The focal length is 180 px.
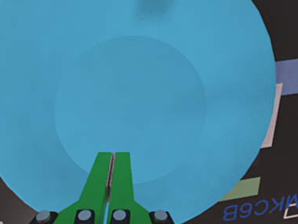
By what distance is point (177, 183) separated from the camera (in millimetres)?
192

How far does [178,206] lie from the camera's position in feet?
0.624

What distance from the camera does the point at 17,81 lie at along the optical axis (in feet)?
0.430

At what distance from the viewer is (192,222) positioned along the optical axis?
223 mm

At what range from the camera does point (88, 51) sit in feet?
0.481

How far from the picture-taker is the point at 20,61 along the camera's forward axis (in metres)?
0.128

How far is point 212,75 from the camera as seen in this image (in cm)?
17.2
